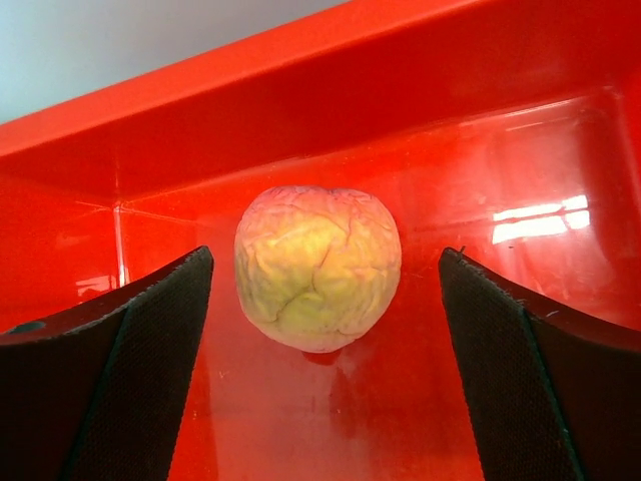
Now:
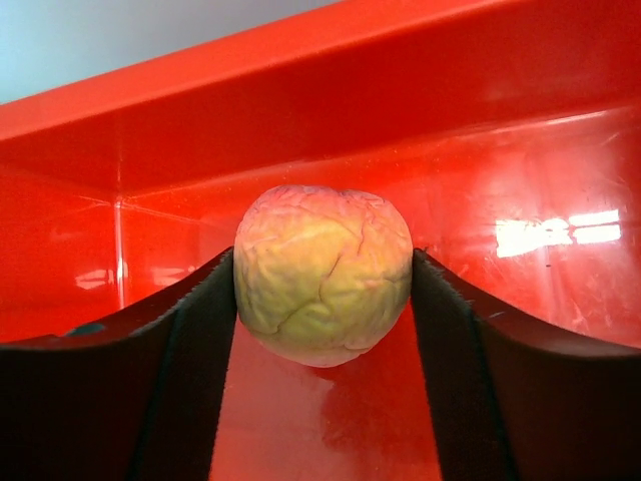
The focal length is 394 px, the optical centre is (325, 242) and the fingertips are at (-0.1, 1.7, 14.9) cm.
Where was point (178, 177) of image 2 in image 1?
[175, 180]
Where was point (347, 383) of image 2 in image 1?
[345, 367]
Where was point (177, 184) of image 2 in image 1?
[174, 187]
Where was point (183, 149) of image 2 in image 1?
[177, 154]
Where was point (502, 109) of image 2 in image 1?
[463, 105]
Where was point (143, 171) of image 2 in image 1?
[141, 177]
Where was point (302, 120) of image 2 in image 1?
[292, 122]
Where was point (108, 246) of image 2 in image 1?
[109, 248]
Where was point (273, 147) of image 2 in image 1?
[264, 148]
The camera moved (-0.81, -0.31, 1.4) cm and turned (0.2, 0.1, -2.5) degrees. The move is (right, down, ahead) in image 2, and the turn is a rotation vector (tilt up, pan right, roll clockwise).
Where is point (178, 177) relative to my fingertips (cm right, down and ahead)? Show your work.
Same point in image 1: (175, 180)
Lens distortion: small
Corrected for the turn = (175, 180) rotated by (-0.2, -0.1, 2.5) degrees = (177, 175)
Shift in y = 175 - 177 = -2 px, too small to triangulate
Depth by eye ≈ 19.0 cm
Right of the camera = (x - centre x) × depth / focal length = (178 - 325) × 19.0 / 394 = -7.1 cm
Down from the camera = (y - centre y) × depth / focal length = (177 - 242) × 19.0 / 394 = -3.1 cm
Offset = (right, down, depth) - fingertips = (-7.1, -3.1, 19.0) - (-0.1, 1.7, 14.9) = (-7.0, -4.8, 4.1) cm
Is that point where the fingertips would close? no
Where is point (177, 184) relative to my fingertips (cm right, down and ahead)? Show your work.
Same point in image 1: (174, 187)
Lens distortion: small
Corrected for the turn = (174, 187) rotated by (-0.2, -0.1, 2.5) degrees = (176, 182)
Shift in y = 182 - 184 = -2 px, too small to triangulate
Depth by eye ≈ 19.8 cm
Right of the camera = (x - centre x) × depth / focal length = (177 - 325) × 19.8 / 394 = -7.4 cm
Down from the camera = (y - centre y) × depth / focal length = (184 - 242) × 19.8 / 394 = -2.9 cm
Offset = (right, down, depth) - fingertips = (-7.4, -2.9, 19.8) - (-0.1, 1.7, 14.9) = (-7.3, -4.6, 4.9) cm
Is that point where the fingertips would close? no
